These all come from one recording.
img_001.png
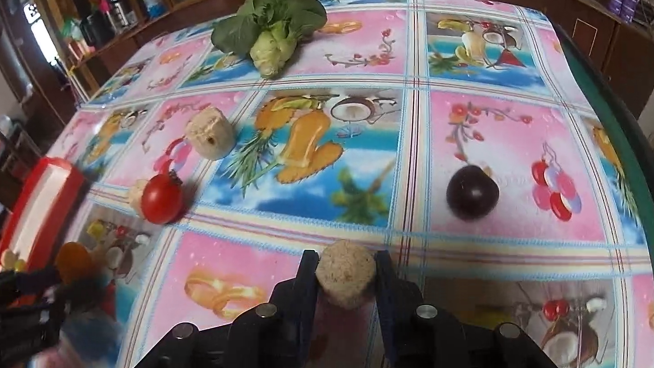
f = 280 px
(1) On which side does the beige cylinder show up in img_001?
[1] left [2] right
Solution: 1
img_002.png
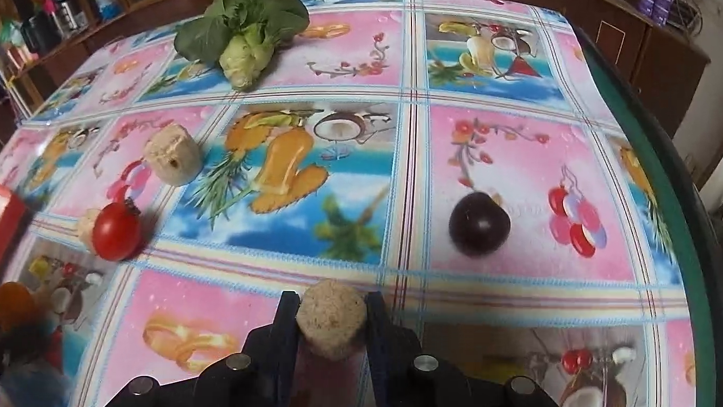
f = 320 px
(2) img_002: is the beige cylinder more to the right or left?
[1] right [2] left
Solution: 2
